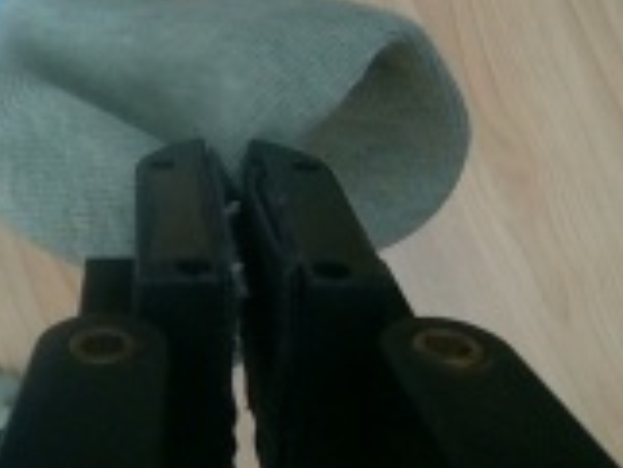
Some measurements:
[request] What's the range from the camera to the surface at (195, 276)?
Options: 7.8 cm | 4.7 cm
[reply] 7.8 cm
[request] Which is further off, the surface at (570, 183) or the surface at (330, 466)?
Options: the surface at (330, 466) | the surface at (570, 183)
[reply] the surface at (570, 183)
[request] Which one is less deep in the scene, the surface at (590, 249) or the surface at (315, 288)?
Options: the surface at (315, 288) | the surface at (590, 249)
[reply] the surface at (315, 288)
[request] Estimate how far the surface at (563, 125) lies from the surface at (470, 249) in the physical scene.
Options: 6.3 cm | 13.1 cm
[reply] 6.3 cm
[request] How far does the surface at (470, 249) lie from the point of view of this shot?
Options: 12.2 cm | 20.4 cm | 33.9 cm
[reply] 33.9 cm
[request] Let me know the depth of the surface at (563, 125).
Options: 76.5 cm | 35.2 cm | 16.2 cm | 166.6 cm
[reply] 35.2 cm
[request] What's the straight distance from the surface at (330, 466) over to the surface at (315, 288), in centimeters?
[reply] 1.8 cm
